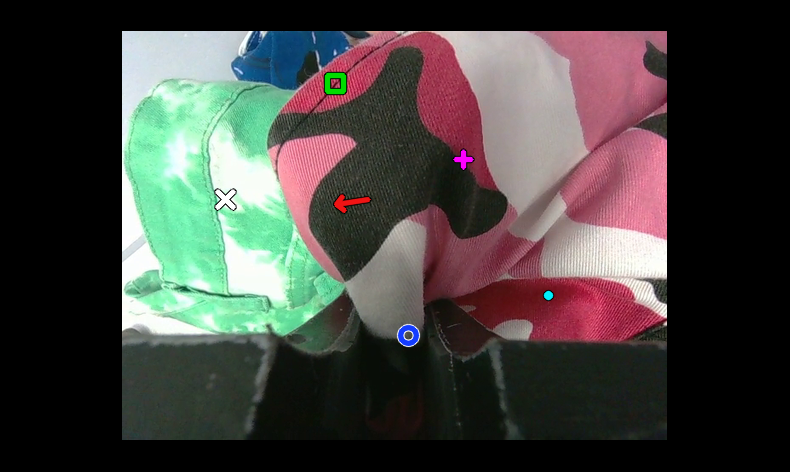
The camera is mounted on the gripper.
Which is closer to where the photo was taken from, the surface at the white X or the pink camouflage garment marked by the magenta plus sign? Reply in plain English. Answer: The pink camouflage garment marked by the magenta plus sign, I think.
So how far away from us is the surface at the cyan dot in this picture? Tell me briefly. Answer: Estimated at 12.3 cm.
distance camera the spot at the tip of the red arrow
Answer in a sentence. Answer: The spot at the tip of the red arrow sits about 8.3 cm away.
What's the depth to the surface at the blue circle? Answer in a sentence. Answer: Its depth is about 9.4 cm.
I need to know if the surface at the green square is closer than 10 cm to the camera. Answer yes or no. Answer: yes
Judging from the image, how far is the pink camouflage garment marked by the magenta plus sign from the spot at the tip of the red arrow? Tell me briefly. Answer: Looks like 3.7 cm.
